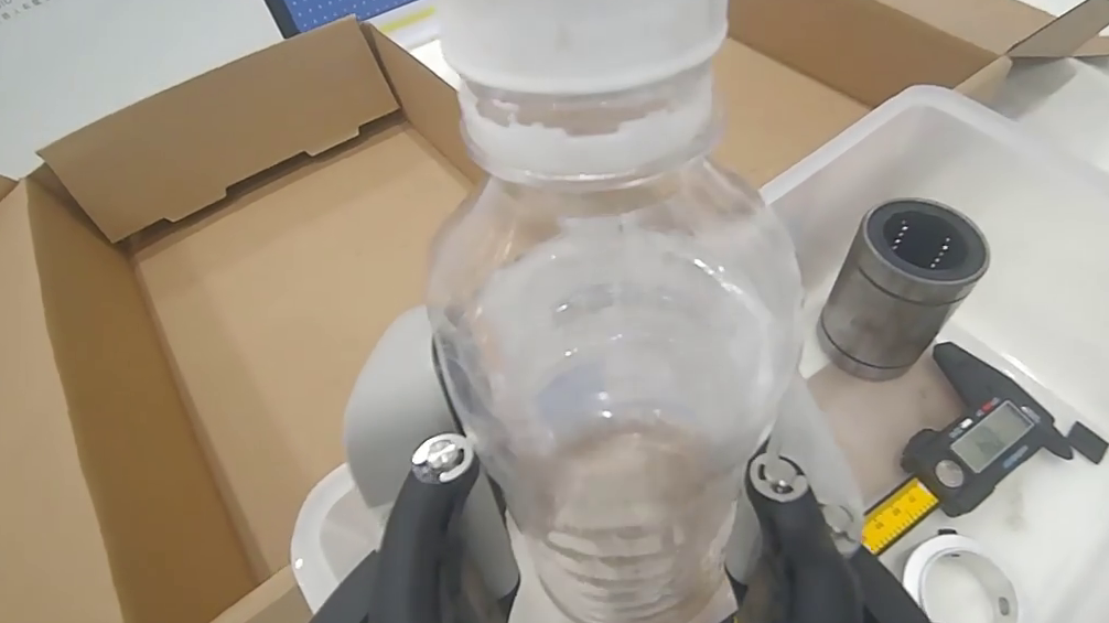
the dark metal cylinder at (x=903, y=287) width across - 1.9 in.
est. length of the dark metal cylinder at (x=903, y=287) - 3.3 in.
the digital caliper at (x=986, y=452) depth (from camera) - 8.6 in.
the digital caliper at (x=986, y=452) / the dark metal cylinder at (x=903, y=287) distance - 3.2 in.
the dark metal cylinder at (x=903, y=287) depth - 8.1 in.
